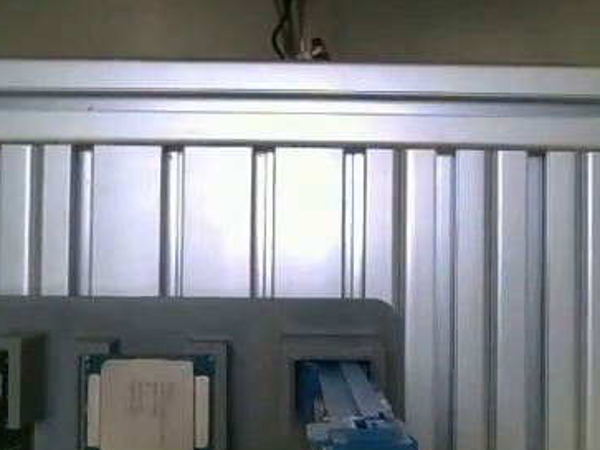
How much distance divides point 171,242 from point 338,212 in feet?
0.241

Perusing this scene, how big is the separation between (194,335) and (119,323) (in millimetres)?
31

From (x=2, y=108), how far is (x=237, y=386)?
157mm

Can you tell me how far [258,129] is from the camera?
284 millimetres

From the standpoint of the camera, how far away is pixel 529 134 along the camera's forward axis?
28.2 cm

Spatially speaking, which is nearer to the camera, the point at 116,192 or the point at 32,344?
the point at 32,344

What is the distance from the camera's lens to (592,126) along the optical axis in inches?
11.09

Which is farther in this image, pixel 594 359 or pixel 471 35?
pixel 471 35

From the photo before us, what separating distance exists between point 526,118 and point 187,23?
96.4 centimetres

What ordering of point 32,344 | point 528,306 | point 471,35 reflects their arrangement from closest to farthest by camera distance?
point 32,344
point 528,306
point 471,35

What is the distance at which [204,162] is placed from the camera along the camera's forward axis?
0.285 metres

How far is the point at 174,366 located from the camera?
0.256 m

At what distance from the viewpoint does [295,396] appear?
0.868 feet

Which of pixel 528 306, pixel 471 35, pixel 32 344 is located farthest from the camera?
pixel 471 35

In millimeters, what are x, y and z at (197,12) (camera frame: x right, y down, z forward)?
(-178, -370, 1151)

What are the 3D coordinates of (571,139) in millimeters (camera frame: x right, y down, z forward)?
(119, -37, 281)

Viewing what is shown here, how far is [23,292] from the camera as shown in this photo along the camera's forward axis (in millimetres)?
281

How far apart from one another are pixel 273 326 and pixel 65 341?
0.085m

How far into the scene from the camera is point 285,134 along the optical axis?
0.931 feet

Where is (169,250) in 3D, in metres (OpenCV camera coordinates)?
(-0.056, 0.011, 0.284)

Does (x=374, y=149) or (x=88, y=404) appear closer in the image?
(x=88, y=404)

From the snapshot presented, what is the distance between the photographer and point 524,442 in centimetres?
27.3

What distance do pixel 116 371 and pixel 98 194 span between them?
3.05 inches
